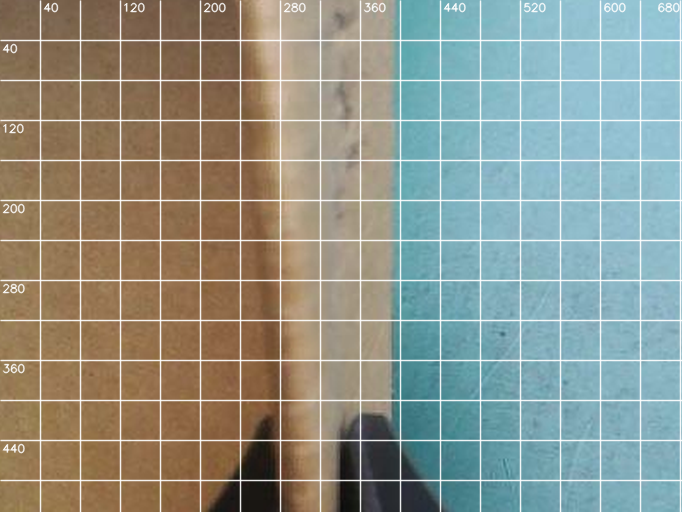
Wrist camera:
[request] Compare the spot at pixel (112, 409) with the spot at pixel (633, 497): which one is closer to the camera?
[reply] spot at pixel (112, 409)
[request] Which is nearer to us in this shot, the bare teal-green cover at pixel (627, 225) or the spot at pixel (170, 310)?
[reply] spot at pixel (170, 310)
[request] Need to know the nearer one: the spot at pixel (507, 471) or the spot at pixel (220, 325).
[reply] spot at pixel (220, 325)
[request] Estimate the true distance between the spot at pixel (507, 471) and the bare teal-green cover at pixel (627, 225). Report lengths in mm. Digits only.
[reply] 116
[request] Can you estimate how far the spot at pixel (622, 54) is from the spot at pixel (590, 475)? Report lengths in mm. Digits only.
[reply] 189
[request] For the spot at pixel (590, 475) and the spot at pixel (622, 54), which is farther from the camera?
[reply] spot at pixel (622, 54)
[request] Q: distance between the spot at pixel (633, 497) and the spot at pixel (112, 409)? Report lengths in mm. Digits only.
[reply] 227
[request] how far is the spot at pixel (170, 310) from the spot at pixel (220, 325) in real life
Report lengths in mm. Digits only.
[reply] 11
